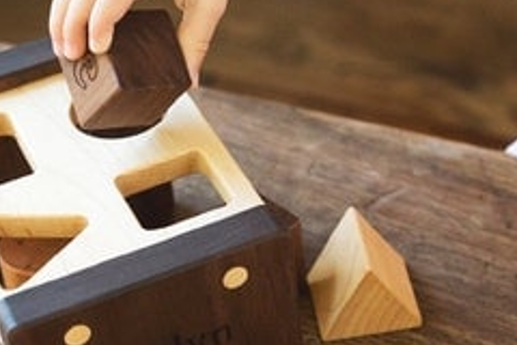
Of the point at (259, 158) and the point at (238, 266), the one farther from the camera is the point at (259, 158).
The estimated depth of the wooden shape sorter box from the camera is 881 mm.
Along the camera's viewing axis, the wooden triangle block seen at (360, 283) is 971 mm out.
